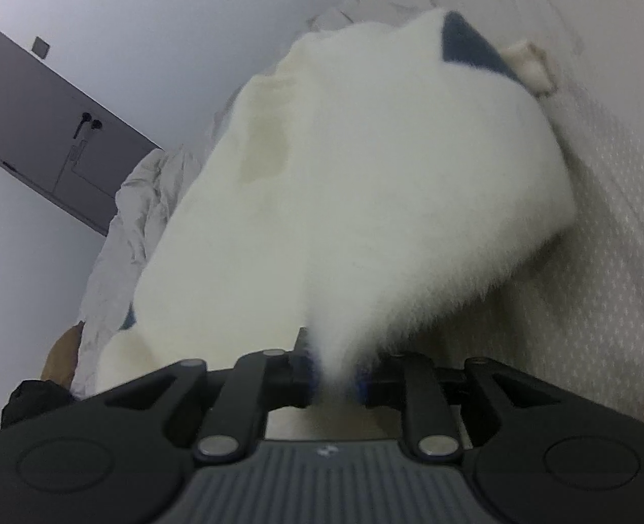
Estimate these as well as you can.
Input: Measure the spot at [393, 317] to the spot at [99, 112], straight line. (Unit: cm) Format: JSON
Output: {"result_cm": 172.0}
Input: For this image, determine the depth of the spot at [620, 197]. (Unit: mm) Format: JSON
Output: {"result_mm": 154}
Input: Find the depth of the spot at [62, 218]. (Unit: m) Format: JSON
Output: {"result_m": 1.909}
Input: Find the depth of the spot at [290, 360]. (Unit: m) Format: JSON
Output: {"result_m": 0.101}
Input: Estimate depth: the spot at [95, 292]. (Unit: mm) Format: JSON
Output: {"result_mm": 898}
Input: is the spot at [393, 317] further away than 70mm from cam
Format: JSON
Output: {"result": true}
